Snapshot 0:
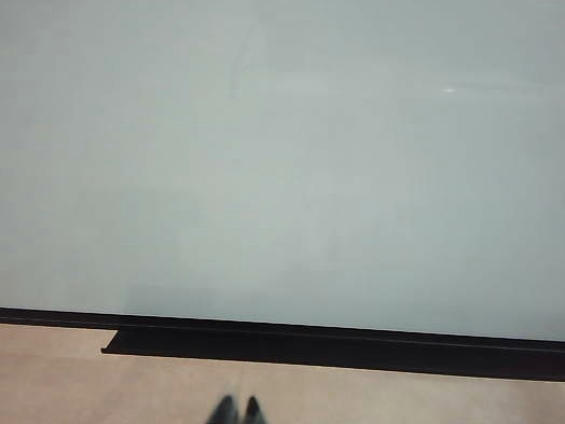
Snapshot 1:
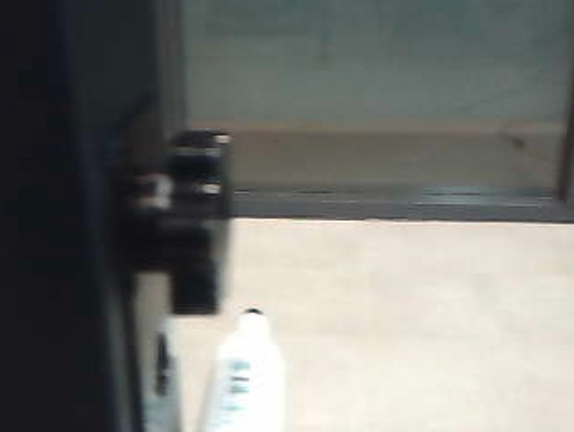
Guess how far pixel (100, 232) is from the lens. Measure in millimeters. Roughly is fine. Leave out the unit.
81
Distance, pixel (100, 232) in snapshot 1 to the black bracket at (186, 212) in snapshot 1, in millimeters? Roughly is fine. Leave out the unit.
11
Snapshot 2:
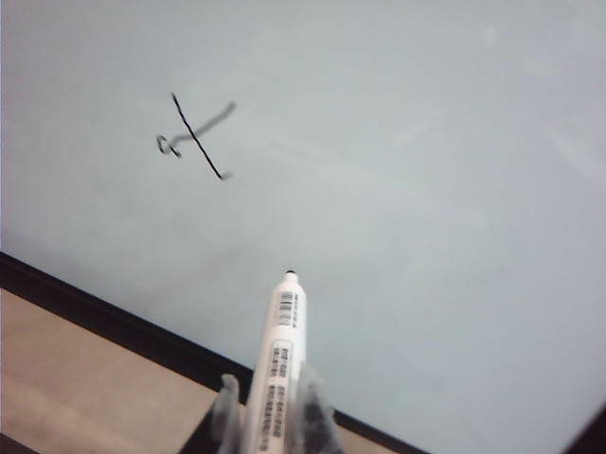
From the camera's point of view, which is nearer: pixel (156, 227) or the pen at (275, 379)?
pen at (275, 379)
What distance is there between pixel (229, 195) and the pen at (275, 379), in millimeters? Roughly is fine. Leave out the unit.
255
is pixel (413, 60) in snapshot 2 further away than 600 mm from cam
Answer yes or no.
No.
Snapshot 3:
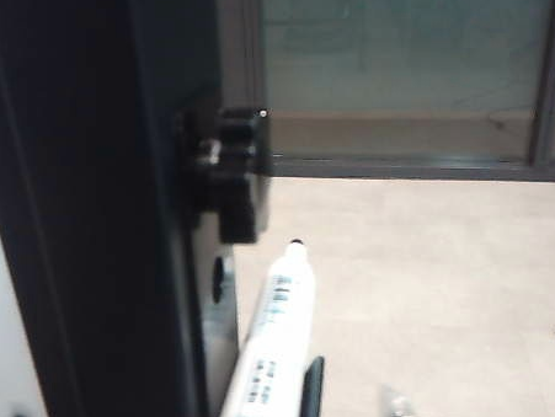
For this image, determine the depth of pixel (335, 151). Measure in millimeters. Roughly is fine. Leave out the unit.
2125
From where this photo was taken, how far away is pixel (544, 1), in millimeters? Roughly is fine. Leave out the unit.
1841
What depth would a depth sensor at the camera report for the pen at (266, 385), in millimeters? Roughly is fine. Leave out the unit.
107
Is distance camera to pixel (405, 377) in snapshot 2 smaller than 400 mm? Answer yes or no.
Yes.
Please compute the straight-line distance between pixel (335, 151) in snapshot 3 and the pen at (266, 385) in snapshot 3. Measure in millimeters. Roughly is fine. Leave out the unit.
2045
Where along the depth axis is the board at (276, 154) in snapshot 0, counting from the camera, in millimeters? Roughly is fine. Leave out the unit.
543
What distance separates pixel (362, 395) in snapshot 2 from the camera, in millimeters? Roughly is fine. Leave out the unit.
359
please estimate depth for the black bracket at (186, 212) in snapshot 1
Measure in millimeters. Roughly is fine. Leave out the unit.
89
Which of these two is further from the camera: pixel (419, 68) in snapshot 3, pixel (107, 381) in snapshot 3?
pixel (419, 68) in snapshot 3
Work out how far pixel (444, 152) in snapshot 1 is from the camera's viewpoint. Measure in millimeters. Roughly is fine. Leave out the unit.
2136
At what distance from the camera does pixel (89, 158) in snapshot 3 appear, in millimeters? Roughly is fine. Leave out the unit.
73
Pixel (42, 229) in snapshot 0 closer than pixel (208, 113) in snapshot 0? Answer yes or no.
No.
